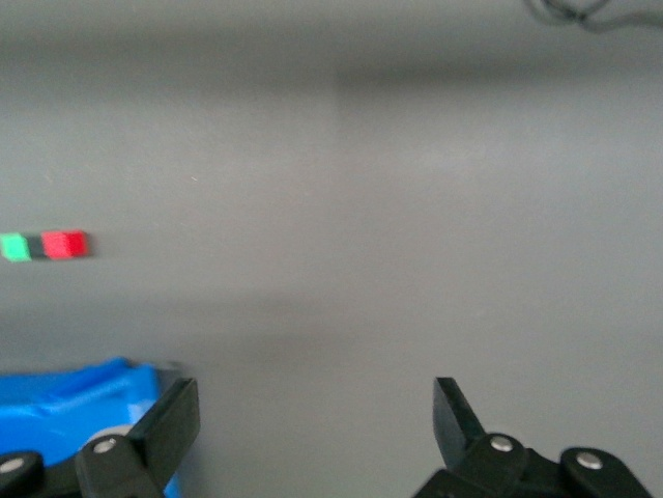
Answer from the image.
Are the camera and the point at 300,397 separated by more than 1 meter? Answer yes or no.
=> no
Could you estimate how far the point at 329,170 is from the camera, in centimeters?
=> Maybe 56.3 centimeters.
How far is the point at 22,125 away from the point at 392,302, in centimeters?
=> 61.6 centimeters or so.
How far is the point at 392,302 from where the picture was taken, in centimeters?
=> Somewhere near 58.1 centimeters.
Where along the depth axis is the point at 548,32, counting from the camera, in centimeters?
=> Maybe 50.8 centimeters.
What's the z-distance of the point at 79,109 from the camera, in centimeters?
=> Its depth is about 58.8 centimeters.
